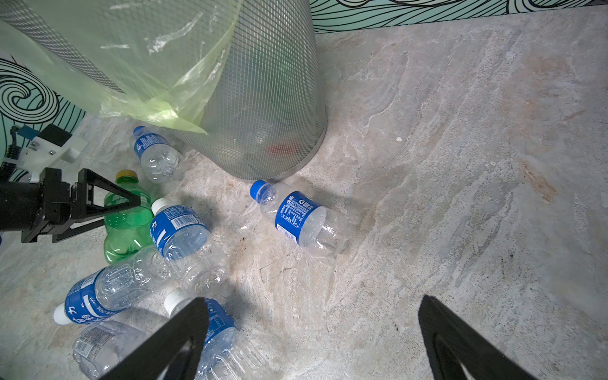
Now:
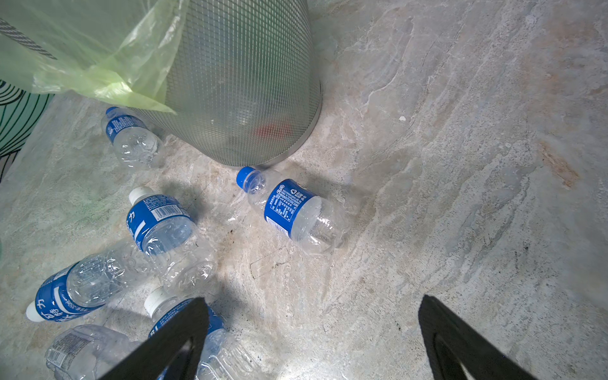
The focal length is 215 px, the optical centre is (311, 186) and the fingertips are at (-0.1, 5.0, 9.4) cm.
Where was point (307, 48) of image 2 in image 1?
[315, 80]
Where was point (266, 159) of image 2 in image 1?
[277, 173]
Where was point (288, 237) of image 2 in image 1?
[296, 243]
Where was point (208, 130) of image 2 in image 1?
[230, 148]
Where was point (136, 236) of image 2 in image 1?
[158, 243]
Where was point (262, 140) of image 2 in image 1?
[274, 156]
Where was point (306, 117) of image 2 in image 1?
[313, 137]
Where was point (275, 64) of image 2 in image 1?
[289, 93]
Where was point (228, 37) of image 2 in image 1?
[253, 73]
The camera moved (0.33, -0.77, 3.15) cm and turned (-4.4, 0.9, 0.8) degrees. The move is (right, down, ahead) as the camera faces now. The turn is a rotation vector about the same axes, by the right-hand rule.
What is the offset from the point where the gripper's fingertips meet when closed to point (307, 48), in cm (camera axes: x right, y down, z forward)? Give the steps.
Match in image 1: (315, 80)
Lens distortion: small, but non-square pixels can throw off triangulation
Depth by eye ≈ 23.3 cm
Right of the camera ≈ -0.5 cm
Down from the camera ≈ -14.0 cm
Offset = (right, down, depth) − fingertips = (-0.5, -14.0, 23.3) − (-0.1, 5.0, 9.4) = (-0.4, -19.0, 13.9) cm
Between the fingers? no
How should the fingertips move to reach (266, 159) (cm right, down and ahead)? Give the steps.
Match in image 1: (277, 173)
Lens distortion: small
With the camera's turn undone = (277, 173) rotated by (4.4, -0.9, -0.8) degrees = (273, 157)
Shift in x = 273 − 266 = 7 px, too small to triangulate
Depth by eye ≈ 29.9 cm
Right of the camera ≈ -6.3 cm
Down from the camera ≈ -3.6 cm
Offset = (right, down, depth) − fingertips = (-6.3, -3.6, 29.9) − (-0.1, 5.0, 9.4) = (-6.2, -8.6, 20.5) cm
Between the fingers? no
